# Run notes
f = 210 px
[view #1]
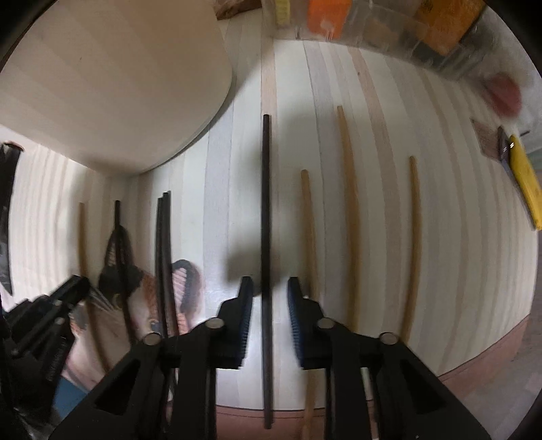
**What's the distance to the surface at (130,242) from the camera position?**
approximately 139 mm

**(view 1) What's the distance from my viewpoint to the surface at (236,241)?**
approximately 138 mm

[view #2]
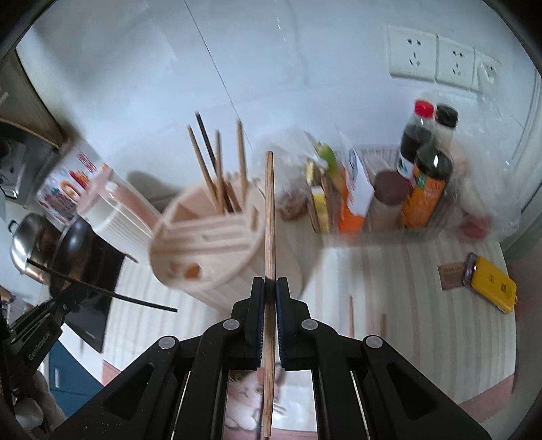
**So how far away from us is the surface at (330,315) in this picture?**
approximately 318 mm

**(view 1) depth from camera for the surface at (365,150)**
approximately 137 mm

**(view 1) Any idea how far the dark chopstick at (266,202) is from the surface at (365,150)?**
approximately 85 mm

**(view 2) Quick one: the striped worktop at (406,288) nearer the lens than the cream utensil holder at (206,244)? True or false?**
false

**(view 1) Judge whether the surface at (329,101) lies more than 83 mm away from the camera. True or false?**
true

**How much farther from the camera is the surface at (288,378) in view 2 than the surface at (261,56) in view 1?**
128 mm

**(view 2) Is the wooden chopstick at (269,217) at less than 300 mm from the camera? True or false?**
true

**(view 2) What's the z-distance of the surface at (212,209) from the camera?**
approximately 252 mm

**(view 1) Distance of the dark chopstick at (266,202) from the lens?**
approximately 139 mm

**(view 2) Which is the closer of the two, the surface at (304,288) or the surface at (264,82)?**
the surface at (264,82)

